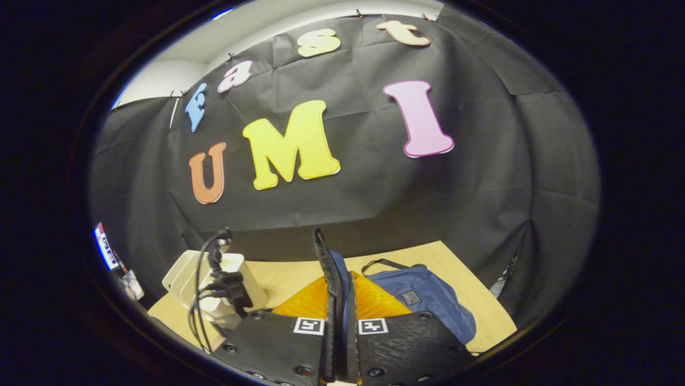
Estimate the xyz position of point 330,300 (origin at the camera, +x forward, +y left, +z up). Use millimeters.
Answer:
(95, 5, -63)

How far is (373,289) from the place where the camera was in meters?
0.106

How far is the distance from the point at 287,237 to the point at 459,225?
66.2 centimetres

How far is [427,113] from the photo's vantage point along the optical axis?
416 millimetres

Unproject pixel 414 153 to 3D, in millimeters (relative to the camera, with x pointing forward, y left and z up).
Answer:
(470, -224, 190)

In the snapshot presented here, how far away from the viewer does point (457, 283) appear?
0.368 m

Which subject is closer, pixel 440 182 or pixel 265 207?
pixel 440 182

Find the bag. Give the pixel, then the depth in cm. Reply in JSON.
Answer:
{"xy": [428, 300], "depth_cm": 28.5}

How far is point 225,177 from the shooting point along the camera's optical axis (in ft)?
2.110

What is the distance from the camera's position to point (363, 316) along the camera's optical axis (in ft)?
0.247

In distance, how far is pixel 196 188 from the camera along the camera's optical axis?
694mm

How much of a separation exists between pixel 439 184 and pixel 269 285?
2.312ft

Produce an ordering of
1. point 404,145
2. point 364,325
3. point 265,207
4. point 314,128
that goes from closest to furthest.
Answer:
point 364,325, point 404,145, point 314,128, point 265,207

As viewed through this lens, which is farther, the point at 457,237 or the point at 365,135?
the point at 457,237

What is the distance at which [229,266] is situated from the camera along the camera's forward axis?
0.388 metres

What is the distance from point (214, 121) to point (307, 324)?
97.6 centimetres

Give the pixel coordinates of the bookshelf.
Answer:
[185, 275]

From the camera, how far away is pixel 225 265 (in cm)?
38.9

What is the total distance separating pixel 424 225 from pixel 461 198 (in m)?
0.175
